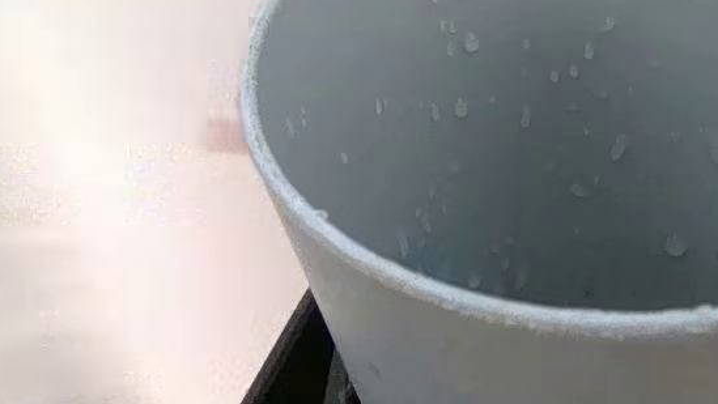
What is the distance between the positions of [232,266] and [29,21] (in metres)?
0.06

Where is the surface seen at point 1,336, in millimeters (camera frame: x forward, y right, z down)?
(339, -126, 50)

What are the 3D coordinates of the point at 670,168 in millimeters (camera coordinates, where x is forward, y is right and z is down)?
(117, 44, -5)

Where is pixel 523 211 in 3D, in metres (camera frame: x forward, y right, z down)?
(0.125, 0.024, 0.001)

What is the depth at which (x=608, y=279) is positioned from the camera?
13.2 centimetres

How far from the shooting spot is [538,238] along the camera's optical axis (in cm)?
12.9

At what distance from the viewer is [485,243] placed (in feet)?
0.41

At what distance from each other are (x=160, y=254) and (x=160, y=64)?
0.158ft

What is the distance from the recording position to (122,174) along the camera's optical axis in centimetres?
19.3

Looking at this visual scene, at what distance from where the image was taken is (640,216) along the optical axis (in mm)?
125

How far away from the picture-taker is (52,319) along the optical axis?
1.129ft

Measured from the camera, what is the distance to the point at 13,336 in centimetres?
33.8

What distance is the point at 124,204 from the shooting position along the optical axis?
0.20 meters

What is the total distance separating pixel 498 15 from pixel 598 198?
33 mm

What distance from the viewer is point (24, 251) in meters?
0.38

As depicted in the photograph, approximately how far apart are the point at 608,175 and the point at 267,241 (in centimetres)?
8.5
